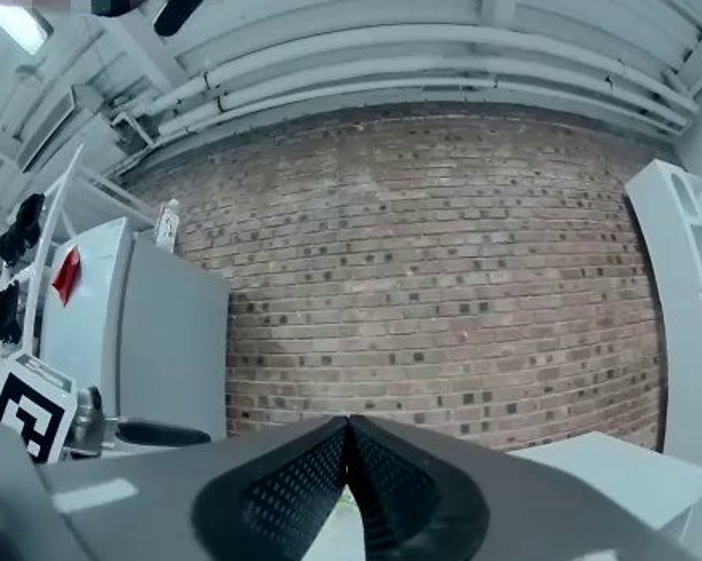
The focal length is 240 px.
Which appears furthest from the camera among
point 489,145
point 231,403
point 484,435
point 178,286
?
point 489,145

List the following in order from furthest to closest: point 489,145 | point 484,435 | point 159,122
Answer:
point 159,122, point 489,145, point 484,435

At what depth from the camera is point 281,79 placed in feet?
3.481

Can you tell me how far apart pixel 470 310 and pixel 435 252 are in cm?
27.4

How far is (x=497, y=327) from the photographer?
0.861 m

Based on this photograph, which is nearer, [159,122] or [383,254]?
[383,254]

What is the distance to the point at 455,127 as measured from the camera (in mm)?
1142

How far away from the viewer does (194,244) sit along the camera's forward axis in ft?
3.866

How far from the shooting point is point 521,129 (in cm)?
109.5

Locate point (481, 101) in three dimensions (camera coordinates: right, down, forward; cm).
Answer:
(77.6, -107.5, 118.2)

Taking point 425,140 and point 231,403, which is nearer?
point 231,403

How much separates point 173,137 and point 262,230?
99.1cm

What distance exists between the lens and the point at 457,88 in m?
1.205

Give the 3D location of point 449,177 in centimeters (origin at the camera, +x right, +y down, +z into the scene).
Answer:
(46.2, -49.0, 106.2)

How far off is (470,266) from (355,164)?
730 mm

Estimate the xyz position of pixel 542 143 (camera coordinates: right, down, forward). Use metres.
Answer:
(1.053, -0.772, 1.054)

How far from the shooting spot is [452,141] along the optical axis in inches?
44.01

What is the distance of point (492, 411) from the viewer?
778 millimetres

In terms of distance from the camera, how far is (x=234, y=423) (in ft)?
2.946

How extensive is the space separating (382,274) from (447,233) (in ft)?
1.104

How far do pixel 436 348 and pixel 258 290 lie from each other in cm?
79.0

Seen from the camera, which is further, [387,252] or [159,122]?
[159,122]

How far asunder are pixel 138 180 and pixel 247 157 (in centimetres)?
107.5
